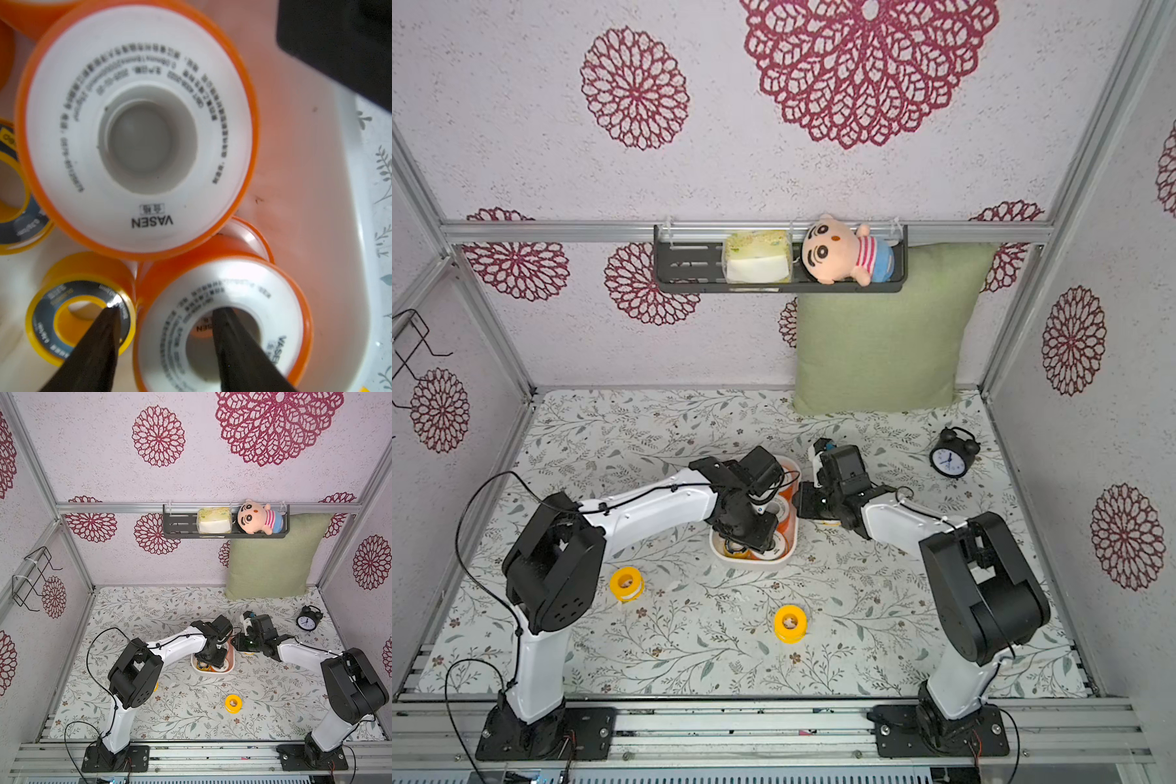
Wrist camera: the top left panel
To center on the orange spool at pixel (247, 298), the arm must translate right.
